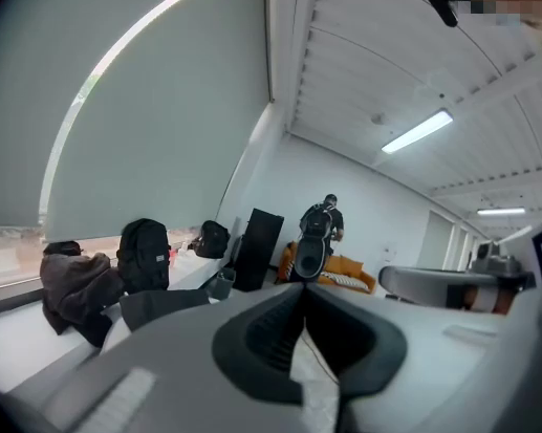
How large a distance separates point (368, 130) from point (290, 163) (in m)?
1.616

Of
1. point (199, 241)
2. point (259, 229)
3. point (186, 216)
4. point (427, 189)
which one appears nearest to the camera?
point (186, 216)

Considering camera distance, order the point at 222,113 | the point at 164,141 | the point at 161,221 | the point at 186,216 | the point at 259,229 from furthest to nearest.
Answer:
the point at 259,229 > the point at 186,216 > the point at 222,113 > the point at 161,221 > the point at 164,141

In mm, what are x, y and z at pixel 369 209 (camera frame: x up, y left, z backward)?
(139, -2121, -2982)

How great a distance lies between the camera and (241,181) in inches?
80.94

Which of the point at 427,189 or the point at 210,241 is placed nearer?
the point at 210,241

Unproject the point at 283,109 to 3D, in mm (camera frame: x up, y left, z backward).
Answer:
(1624, -136, -2095)

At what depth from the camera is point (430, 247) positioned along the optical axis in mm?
2850

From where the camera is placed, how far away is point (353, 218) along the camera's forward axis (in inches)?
118.19

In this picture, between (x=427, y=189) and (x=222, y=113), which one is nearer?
(x=222, y=113)

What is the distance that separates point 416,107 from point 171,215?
2909 mm

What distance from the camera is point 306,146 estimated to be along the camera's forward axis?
10.088ft

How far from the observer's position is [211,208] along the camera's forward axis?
1813 mm

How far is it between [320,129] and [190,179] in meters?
2.727

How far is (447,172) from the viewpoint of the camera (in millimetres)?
1854

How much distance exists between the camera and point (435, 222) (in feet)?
9.335

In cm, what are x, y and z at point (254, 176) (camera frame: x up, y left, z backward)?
(56.3, 24.7, -221.8)

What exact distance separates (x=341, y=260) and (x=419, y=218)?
8.179ft

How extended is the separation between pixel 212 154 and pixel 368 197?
10.225ft

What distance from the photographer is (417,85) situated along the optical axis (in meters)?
0.920

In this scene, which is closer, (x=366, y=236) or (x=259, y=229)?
(x=259, y=229)

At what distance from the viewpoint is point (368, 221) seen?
9.776 ft

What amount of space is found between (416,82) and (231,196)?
2.649 metres
